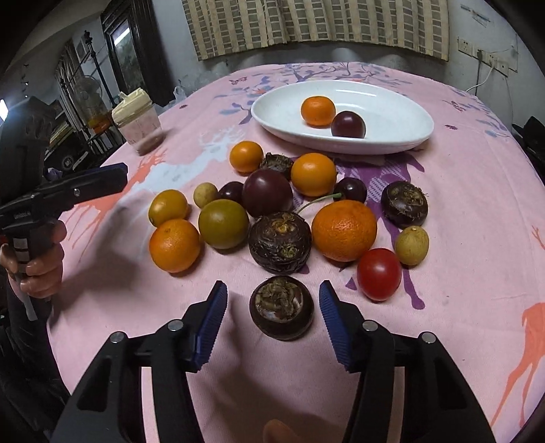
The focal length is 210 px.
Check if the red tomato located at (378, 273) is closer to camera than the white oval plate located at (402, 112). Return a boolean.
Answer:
True
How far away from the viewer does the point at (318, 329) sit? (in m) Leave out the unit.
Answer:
0.113
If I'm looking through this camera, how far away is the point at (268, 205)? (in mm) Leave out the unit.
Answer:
153
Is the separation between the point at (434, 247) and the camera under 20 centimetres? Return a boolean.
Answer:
True
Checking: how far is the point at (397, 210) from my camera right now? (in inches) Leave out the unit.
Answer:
5.4
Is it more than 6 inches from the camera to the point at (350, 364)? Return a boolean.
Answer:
False
